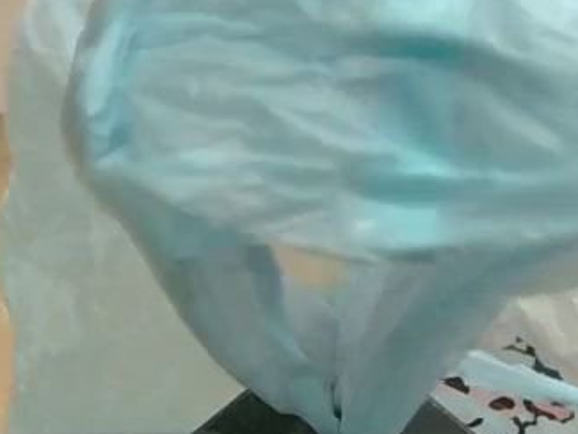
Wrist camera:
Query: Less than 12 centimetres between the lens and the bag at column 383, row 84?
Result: Yes
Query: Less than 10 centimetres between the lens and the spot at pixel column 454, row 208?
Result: Yes
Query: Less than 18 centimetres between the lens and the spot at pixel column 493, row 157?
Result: Yes
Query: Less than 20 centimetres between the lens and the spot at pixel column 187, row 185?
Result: Yes
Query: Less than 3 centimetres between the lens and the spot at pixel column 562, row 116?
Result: No
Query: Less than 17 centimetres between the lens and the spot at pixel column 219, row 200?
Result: Yes
